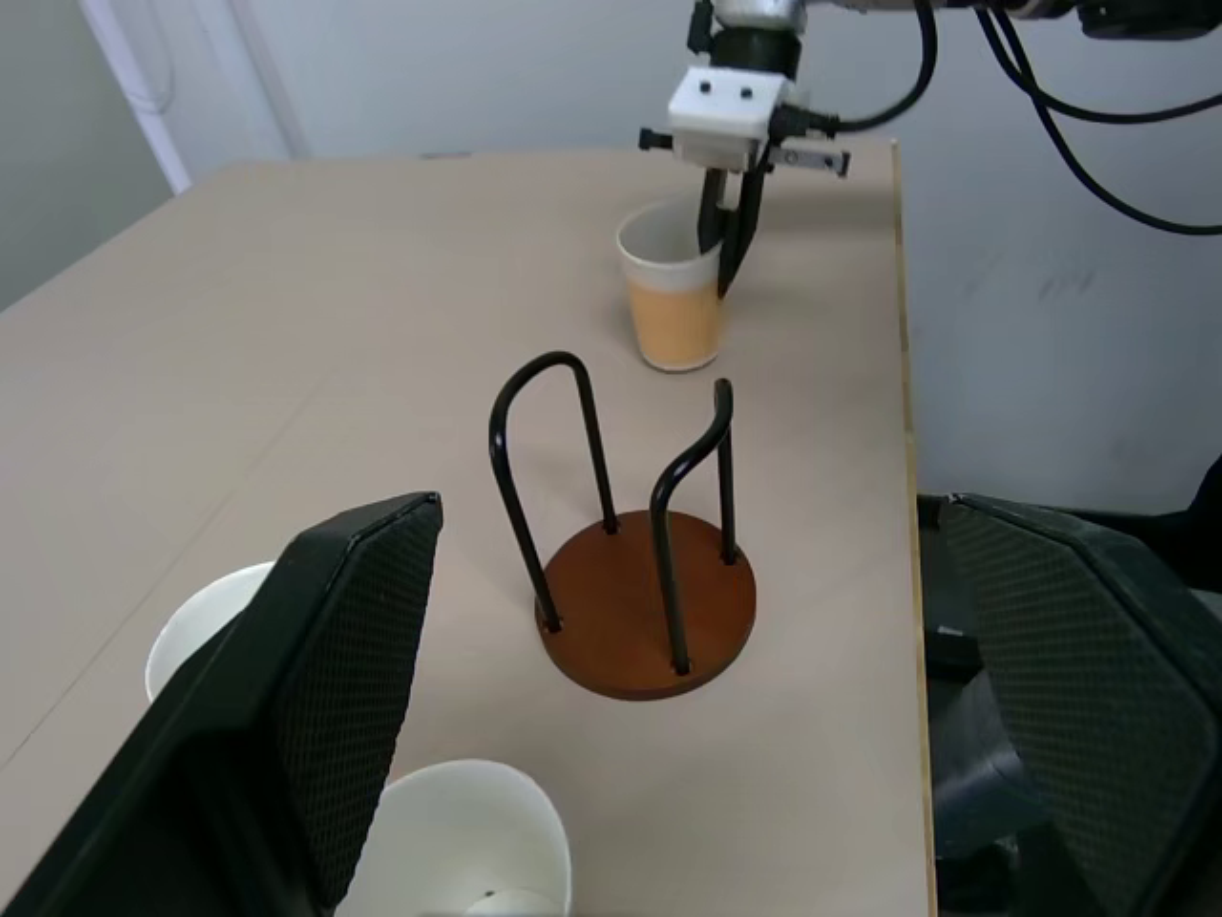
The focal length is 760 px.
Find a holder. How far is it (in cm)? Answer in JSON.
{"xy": [638, 602], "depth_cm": 35.1}
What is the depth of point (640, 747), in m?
0.307
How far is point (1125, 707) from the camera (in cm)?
6.8
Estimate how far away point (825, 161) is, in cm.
41.3
